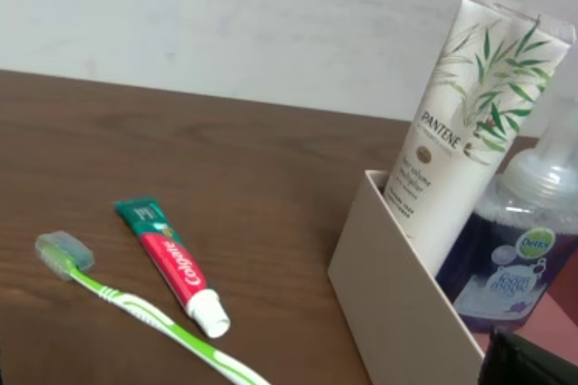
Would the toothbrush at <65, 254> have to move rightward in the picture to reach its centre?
yes
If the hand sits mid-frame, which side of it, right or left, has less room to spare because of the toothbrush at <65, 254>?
left
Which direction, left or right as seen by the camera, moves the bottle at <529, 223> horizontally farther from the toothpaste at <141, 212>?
right
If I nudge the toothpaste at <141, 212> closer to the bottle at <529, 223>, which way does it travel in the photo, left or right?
right
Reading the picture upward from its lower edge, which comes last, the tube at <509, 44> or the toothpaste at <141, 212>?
the tube
